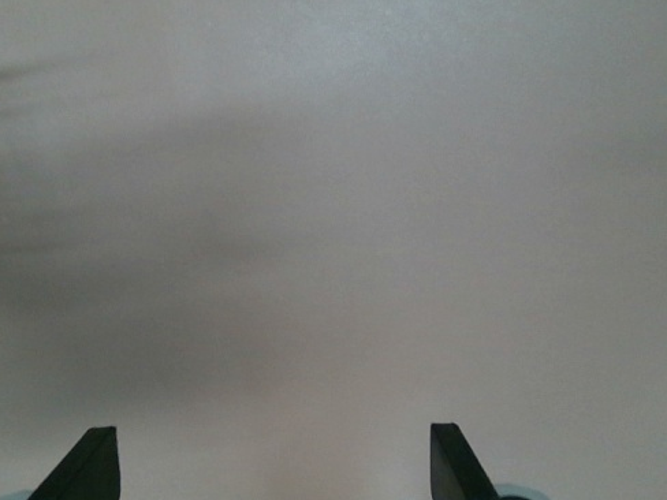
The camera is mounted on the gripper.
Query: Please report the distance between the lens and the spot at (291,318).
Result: 58.2 cm
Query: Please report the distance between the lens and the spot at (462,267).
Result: 57.9 cm
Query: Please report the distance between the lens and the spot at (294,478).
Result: 65.1 cm
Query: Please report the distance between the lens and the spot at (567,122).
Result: 53.9 cm
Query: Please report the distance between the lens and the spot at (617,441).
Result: 67.0 cm
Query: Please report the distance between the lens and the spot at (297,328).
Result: 58.6 cm
